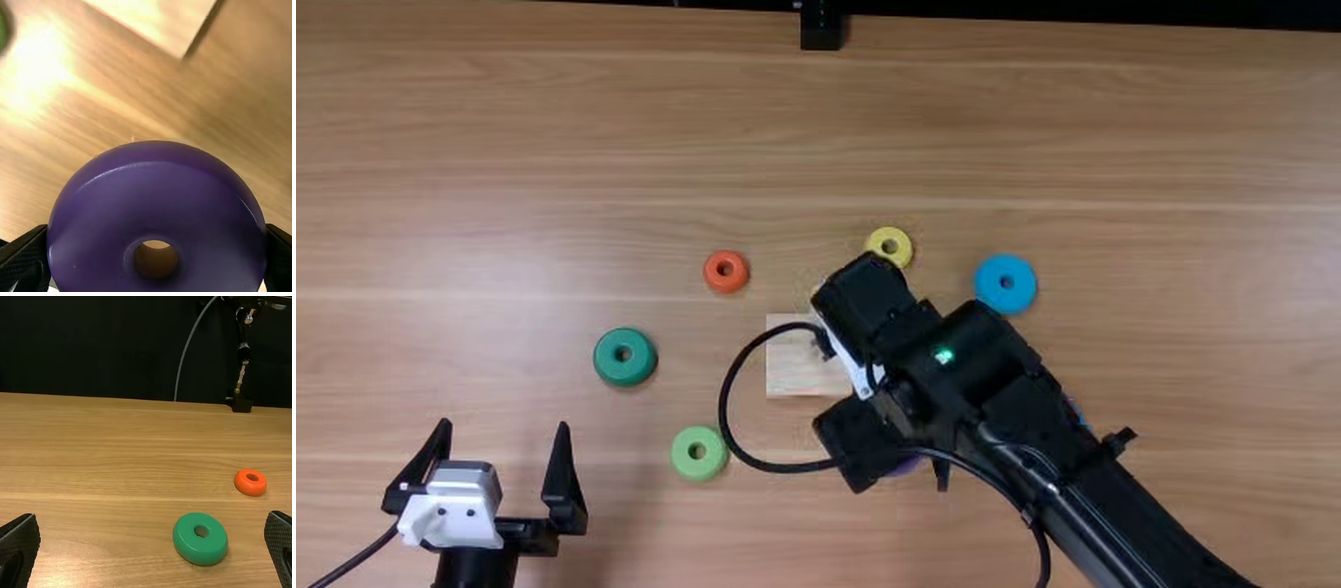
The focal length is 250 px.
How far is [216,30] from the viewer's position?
7.18 inches

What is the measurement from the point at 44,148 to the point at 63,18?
107mm

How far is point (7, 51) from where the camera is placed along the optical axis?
0.192 meters

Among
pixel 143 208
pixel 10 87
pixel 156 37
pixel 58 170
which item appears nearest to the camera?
pixel 143 208

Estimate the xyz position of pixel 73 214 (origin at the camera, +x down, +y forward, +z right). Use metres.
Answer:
(0.021, 0.078, -0.023)

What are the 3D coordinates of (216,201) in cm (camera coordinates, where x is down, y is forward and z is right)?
(1.7, 7.5, 2.2)

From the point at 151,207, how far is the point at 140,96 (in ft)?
0.457

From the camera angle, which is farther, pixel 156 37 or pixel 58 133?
pixel 58 133

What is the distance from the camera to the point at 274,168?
0.722 feet

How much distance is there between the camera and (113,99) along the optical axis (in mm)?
203

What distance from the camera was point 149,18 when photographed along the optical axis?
0.165m

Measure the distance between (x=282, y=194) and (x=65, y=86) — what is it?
0.219m

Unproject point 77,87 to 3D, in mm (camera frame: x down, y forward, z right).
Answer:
(-47, 200, -55)

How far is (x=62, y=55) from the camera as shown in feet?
0.630

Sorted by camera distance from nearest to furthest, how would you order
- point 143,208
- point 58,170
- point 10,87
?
point 143,208
point 10,87
point 58,170

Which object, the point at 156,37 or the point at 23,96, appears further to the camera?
the point at 23,96

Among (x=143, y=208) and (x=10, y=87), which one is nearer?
(x=143, y=208)

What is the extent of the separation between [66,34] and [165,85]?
0.084 meters

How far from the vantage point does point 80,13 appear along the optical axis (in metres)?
0.182

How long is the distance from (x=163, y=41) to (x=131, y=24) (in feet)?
0.082

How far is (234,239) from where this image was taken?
77 mm

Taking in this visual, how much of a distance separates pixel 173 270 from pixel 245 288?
0.081 feet

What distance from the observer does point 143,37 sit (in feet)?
0.611
